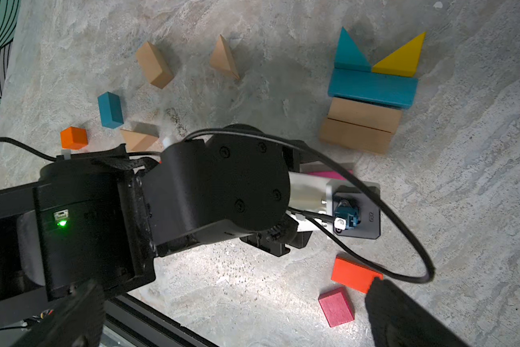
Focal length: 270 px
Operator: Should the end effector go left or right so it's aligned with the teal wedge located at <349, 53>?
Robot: From the hand's current position, the teal wedge located at <349, 53> is to the right.
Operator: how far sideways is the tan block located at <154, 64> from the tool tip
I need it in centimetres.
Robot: The side offset from the fingertips to the tan block located at <154, 64> works out to 12.1 centimetres to the left.
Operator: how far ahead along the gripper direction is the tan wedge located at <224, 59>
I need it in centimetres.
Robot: The gripper's remaining advance to be level with the tan wedge located at <224, 59> is 33.3 centimetres.
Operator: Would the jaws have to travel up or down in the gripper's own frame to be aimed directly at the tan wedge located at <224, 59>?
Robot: To aim directly at the tan wedge located at <224, 59>, the end effector must shift, in its own frame, up.
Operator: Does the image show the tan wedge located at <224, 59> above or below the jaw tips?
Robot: In the image, the tan wedge located at <224, 59> is above the jaw tips.
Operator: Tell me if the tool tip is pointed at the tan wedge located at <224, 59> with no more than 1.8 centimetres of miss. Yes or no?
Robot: no
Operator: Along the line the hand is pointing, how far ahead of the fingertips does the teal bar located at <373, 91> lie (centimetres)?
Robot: To be level with the teal bar located at <373, 91>, the gripper must still advance 25.2 centimetres.
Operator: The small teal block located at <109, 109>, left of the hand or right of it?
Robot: With the gripper as reference, the small teal block located at <109, 109> sits to the left.
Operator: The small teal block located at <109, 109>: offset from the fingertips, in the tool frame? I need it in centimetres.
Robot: In the gripper's frame, the offset from the fingertips to the small teal block located at <109, 109> is 20.5 centimetres to the left, 3.9 centimetres down and 37.4 centimetres forward.
